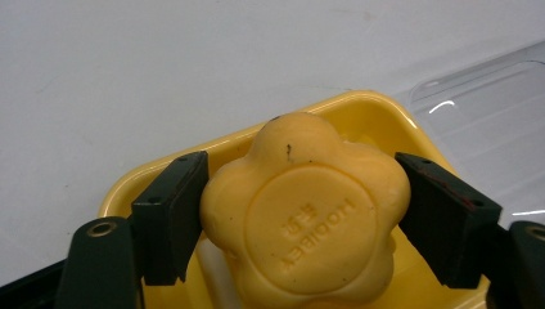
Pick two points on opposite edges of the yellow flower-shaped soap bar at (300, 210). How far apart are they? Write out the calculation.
Physical size: about 5.4 cm
Endpoints: (201, 210), (405, 210)
Apparent size = 405 - 201 = 204 px
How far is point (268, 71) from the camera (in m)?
0.176
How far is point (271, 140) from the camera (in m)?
0.071
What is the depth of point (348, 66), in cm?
18.0
